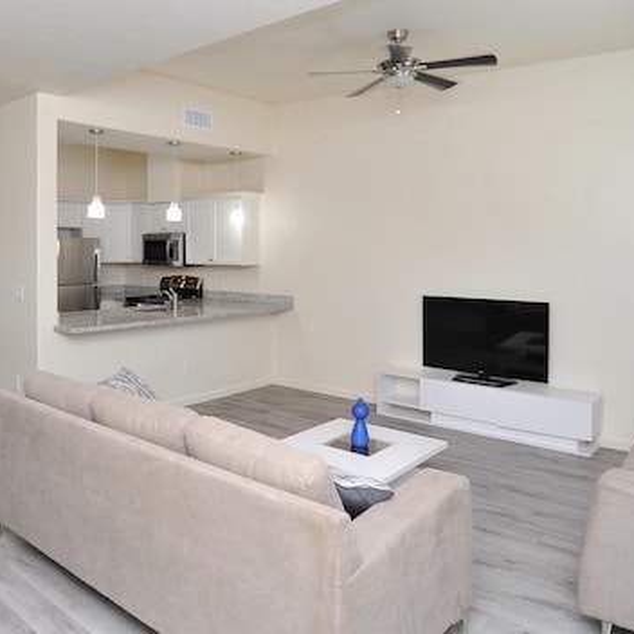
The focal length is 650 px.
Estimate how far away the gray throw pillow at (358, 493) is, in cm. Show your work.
Opposite edges: (332, 468), (359, 516)
Physical span: about 18.8 cm
Apparent span = sqrt((359 - 332)^2 + (516 - 468)^2) = 55 px
Distance from the camera = focal length * physical span / apparent span = 650 * 18.8 / 55 = 222.2 cm
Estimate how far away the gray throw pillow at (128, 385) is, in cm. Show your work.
Opposite edges: (100, 380), (157, 398)
Physical span: about 31.3 cm
Apparent span = sqrt((157 - 100)^2 + (398 - 380)^2) = 60 px
Distance from the camera = focal length * physical span / apparent span = 650 * 31.3 / 60 = 339.1 cm
